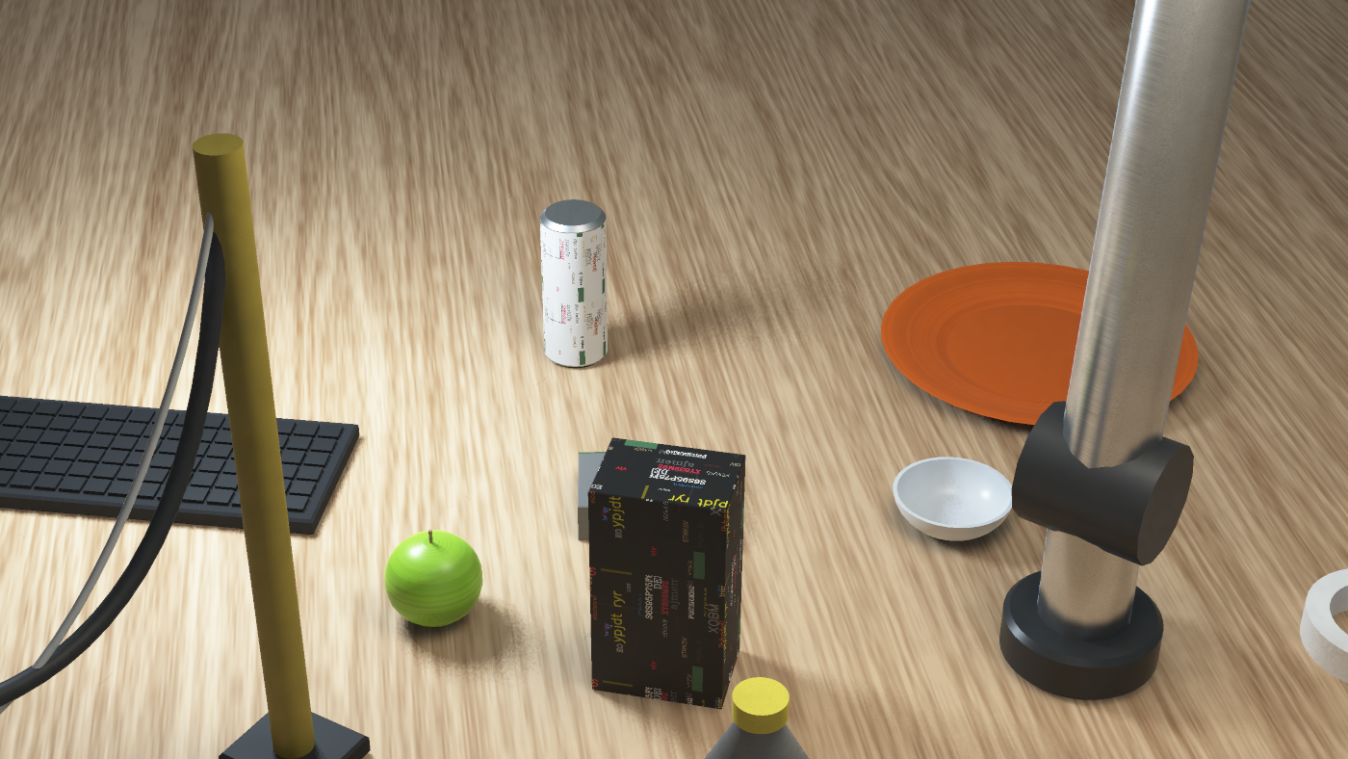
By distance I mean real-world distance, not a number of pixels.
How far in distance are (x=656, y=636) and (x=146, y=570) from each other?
1.163ft

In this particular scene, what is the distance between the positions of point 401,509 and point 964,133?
0.818m

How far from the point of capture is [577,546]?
4.883 ft

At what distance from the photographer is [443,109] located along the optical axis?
6.934ft

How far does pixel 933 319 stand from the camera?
5.726ft

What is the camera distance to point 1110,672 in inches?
52.55

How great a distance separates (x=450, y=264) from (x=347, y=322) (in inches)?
5.08

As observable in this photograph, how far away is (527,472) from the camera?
1.567m

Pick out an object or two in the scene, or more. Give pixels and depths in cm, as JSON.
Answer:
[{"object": "plate", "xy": [998, 337], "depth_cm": 173.0}, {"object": "box", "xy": [665, 571], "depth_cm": 128.9}]

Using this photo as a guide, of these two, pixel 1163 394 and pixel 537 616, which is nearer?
pixel 1163 394

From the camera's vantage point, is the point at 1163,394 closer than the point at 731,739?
No

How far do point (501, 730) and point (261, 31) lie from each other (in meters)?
1.193

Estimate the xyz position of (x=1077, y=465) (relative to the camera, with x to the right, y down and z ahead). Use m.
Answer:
(0.255, 0.054, 1.285)

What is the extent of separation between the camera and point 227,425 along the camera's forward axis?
1.588 meters

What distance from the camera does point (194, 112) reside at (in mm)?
2104

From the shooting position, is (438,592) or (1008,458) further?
(1008,458)

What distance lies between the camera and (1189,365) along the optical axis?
1673mm

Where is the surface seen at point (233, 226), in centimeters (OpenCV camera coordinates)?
(-23.2, -8.1, 107.5)
